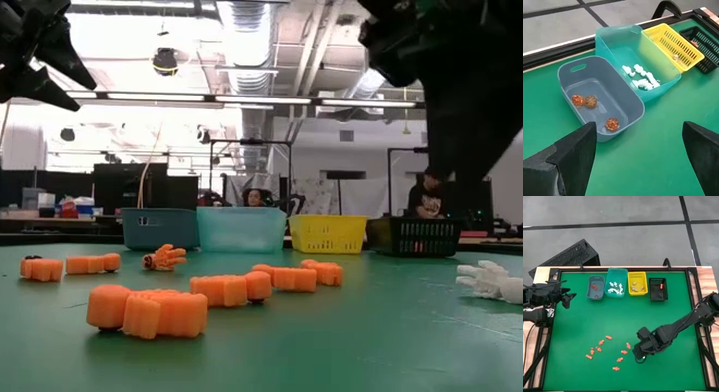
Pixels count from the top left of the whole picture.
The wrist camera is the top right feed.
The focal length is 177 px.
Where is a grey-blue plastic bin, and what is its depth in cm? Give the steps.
Position in the image: (600, 98)
Endpoints: (573, 111), (622, 76)
Size in pixels = sqrt((622 - 573)^2 + (111 - 76)^2) = 60 px
True size: about 11.2 cm
Depth = focal length * true size / size in pixels = 177 * 11.2 / 60 = 33.0 cm
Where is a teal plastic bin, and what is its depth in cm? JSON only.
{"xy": [635, 54], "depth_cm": 47.9}
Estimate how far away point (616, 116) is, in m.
0.351
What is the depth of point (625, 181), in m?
0.295
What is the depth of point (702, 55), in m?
0.481
